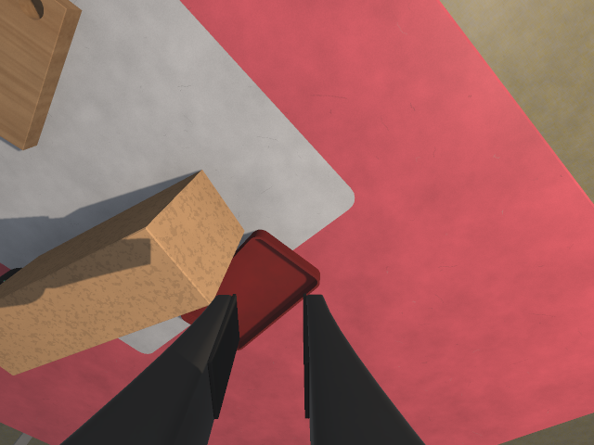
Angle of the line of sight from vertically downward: 31°
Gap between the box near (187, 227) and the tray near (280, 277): 0.7 cm
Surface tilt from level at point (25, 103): 0°
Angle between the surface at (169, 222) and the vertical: 0°
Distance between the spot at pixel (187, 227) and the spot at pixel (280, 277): 13.2 cm
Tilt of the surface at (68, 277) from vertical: 90°
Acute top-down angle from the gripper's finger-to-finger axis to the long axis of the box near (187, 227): 27°
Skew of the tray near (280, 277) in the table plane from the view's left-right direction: 50°
